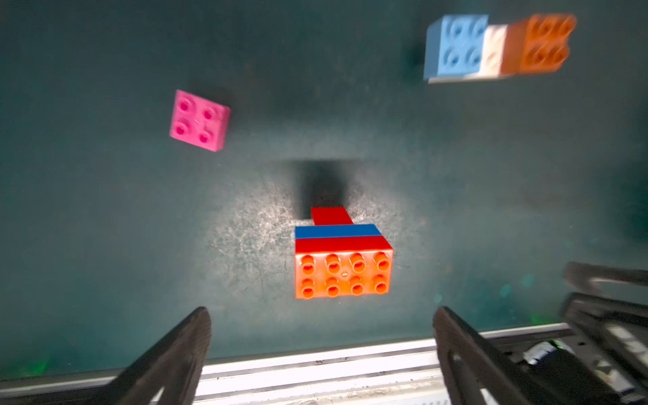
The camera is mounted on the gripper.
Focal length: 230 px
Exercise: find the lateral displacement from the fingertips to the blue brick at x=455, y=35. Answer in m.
right by 0.093 m
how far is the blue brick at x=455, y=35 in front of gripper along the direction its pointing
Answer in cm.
12.5 cm
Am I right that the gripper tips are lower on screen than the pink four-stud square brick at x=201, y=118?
yep
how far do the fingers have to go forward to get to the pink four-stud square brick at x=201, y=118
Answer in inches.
4.3 in
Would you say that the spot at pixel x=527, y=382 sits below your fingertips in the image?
yep
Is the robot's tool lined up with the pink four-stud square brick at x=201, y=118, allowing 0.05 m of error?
nope
